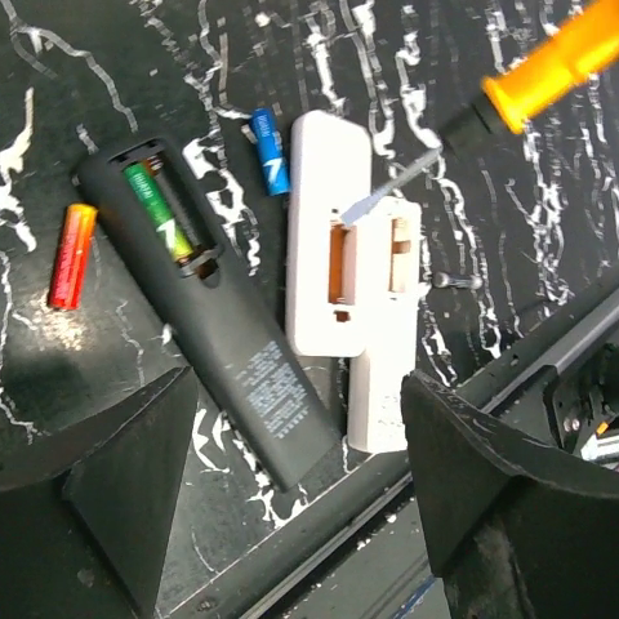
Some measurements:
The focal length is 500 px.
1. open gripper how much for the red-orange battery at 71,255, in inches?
0.5 in
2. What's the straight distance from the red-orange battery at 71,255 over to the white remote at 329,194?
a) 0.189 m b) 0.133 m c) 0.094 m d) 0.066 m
b
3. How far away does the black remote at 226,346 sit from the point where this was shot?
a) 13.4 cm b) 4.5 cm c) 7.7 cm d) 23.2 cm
d
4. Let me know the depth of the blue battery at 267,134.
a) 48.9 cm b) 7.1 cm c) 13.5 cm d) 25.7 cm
d
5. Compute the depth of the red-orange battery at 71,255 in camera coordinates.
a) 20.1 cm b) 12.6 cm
a
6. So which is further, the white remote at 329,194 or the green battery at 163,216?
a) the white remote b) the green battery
a
